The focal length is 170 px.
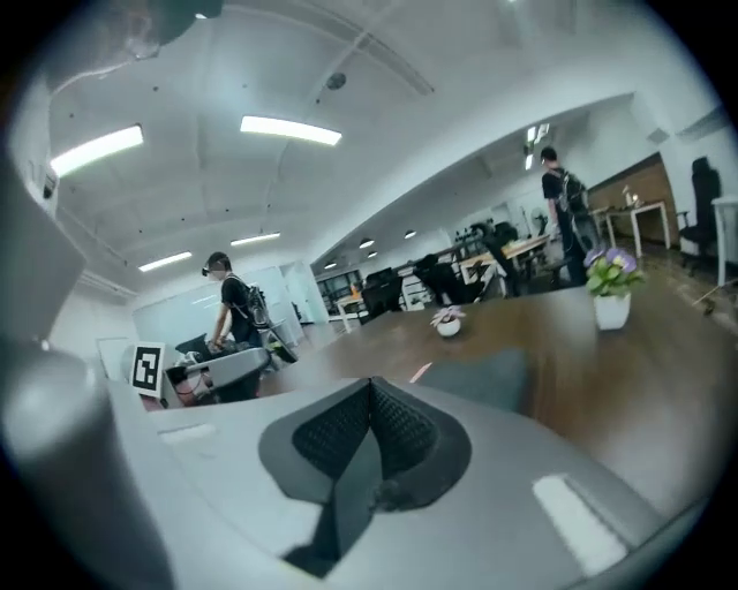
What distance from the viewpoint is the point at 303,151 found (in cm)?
244.3

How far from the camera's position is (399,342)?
0.578 meters

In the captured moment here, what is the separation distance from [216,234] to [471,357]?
567.2cm

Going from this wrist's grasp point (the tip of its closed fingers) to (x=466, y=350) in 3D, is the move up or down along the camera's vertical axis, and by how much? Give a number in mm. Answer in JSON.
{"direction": "down", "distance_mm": 92}

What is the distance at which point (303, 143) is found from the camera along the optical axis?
88.49 inches

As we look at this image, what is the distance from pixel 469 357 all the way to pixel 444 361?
2.36 inches

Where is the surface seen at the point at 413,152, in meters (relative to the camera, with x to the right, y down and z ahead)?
(0.669, -2.206, 2.270)

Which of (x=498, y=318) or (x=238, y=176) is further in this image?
(x=238, y=176)

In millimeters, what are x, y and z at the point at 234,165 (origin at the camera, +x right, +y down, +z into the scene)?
(-2352, -2171, 2102)

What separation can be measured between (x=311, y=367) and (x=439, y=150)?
2991mm

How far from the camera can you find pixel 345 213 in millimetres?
3812

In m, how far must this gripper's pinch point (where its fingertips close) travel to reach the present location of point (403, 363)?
0.375

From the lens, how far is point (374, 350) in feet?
1.922

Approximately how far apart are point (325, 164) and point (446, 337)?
393.3 centimetres

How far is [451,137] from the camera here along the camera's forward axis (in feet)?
5.958

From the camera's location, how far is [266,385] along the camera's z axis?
1.788 ft

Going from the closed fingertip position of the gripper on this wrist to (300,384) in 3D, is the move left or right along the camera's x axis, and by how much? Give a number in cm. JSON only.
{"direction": "left", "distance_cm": 22.7}

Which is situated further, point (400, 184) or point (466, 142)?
point (400, 184)

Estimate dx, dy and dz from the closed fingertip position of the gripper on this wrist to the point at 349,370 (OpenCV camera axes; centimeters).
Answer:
(-5.9, 19.4, 40.0)

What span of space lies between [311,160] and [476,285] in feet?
11.579

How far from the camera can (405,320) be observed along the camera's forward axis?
77.7 cm

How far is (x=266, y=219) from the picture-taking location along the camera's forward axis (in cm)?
424.3

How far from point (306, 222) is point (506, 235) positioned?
528.7 cm

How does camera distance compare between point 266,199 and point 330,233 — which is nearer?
point 266,199

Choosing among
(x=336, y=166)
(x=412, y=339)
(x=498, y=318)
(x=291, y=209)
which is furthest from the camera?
(x=291, y=209)

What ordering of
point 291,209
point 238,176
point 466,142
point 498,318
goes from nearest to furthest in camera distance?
point 498,318 < point 466,142 < point 238,176 < point 291,209

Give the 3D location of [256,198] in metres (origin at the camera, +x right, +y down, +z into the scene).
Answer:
(-2.666, -2.153, 3.296)
